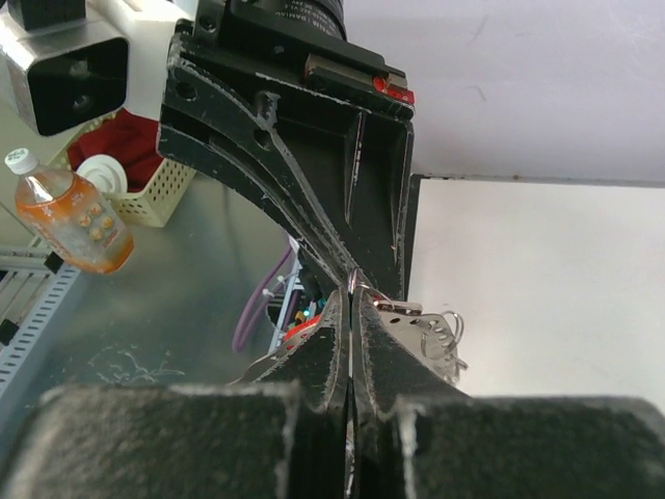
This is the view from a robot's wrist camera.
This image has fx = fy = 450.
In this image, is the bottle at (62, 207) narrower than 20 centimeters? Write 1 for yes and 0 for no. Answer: 1
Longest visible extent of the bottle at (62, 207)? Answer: 19.9 centimeters.
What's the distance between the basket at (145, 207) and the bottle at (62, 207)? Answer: Roughly 12.4 centimeters in a straight line.
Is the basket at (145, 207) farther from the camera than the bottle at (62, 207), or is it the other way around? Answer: I'd go with the basket.
